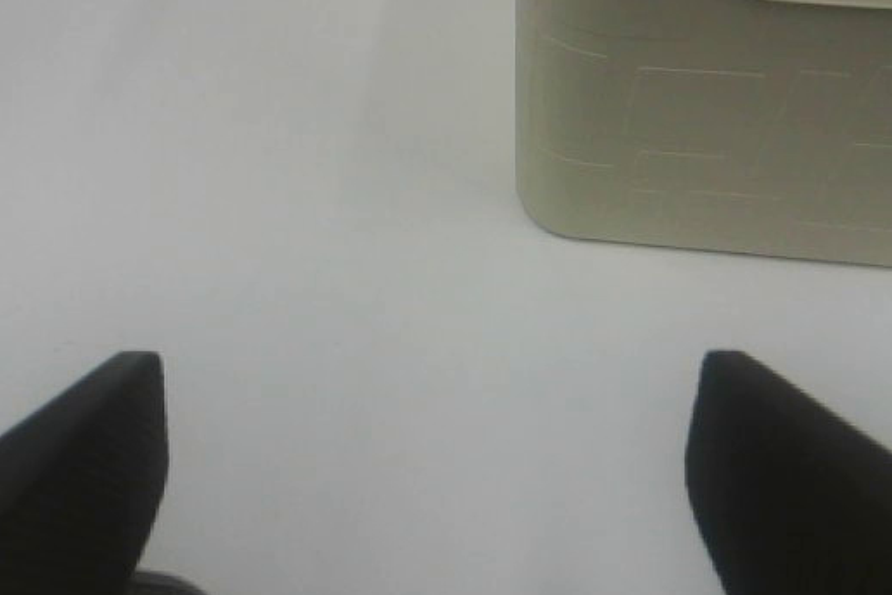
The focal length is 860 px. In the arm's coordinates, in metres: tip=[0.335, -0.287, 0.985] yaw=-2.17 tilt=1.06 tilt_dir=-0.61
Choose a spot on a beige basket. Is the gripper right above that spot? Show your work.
Beige basket: pixel (723, 99)
Where the gripper would land: below the image
Offset right in the image ≈ 0.123 m
Offset up in the image ≈ 0.188 m
Image right, in the arm's axes = (cos(yaw), sin(yaw)) = (cos(-2.17), sin(-2.17)) = (-0.564, -0.826)
Image up, in the arm's axes = (-sin(yaw), cos(yaw)) = (0.826, -0.564)
Move = offset right × image right + offset up × image up = 0.123 × (-0.564, -0.826) + 0.188 × (0.826, -0.564) = (0.086, -0.208) m
Goal = tip + move = (0.335, -0.287) + (0.086, -0.208) = (0.421, -0.495) m
Distance to move = √(0.086² + (-0.208)²) = 0.225 m
Lined up (within 0.02 m)? 0.225 ≥ 0.02, so no
